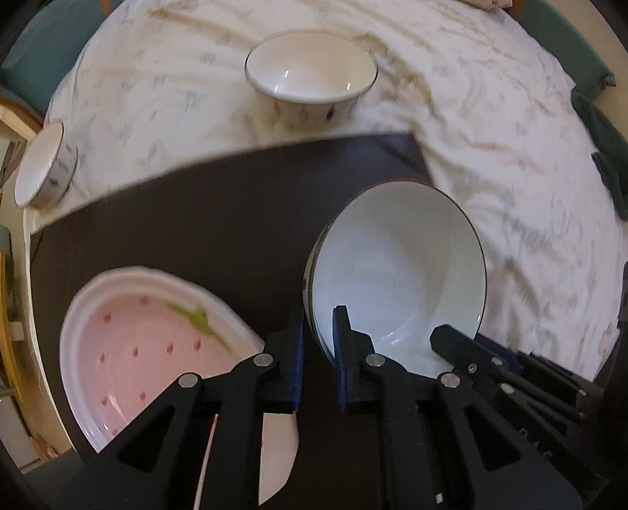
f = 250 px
- Let me know the depth of the bedsheet at pixel [495, 127].
- ~207 mm
- From the camera, how far is the dark mat at pixel [204, 218]?
- ~182 mm
- From the camera's point of view, is the pink plate at pixel [148, 346] more than 100 mm away?
- Yes
- What depth does the camera see point [167, 366] at?
- ~143 mm
- Checking: how far is the pink plate at pixel [148, 346] from point [472, 346]?
- ~213 mm
- depth of the bowl at pixel [395, 274]
- ~151 mm
- depth from camera for point [293, 158]
- ~196 mm
